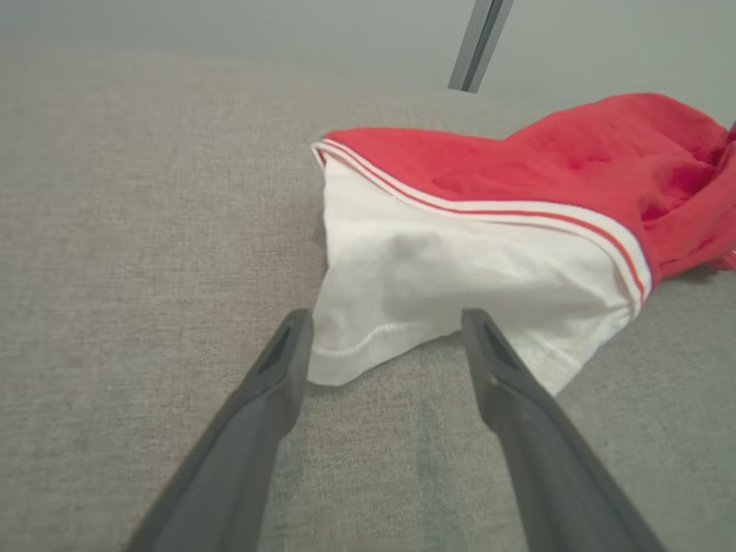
How distant is the spot at pixel (479, 475) from the spot at pixel (414, 430)?
1. 4 centimetres 2. 3 centimetres 3. 11 centimetres 4. 7 centimetres
Answer: 2
How far off is the spot at pixel (75, 142) from whoever took this picture?
1. 10 centimetres 2. 14 centimetres 3. 21 centimetres 4. 7 centimetres
Answer: 3
i need the depth for the spot at pixel (426, 475)
1. 13 centimetres 2. 6 centimetres
Answer: 1
